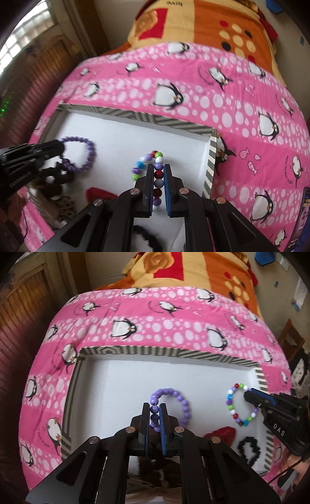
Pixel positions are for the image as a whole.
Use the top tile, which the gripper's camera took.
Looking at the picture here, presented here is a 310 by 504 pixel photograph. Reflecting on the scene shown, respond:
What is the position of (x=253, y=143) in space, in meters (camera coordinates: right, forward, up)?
(0.155, 0.142, -0.010)

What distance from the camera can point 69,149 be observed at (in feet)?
0.62

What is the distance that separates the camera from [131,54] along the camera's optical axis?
0.873ft

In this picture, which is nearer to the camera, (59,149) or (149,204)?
(149,204)

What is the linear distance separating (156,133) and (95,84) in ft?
0.72

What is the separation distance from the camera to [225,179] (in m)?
0.14

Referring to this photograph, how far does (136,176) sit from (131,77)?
199 millimetres

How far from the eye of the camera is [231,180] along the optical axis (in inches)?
5.23

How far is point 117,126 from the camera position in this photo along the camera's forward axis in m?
0.19

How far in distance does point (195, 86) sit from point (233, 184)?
17.1 centimetres

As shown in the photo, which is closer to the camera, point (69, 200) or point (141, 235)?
point (141, 235)

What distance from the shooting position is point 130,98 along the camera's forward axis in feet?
0.70

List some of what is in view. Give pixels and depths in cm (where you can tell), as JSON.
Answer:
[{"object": "multicoloured bracelet", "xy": [158, 166]}, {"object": "window", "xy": [21, 36]}, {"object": "pink quilt", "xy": [213, 101], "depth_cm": 17.9}]

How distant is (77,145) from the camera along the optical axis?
19.0 cm

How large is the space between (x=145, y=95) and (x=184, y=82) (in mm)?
77

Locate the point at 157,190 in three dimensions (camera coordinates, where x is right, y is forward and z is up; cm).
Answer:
(0.1, 10.9, -5.1)

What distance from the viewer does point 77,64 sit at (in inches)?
17.30

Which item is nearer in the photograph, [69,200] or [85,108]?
[69,200]
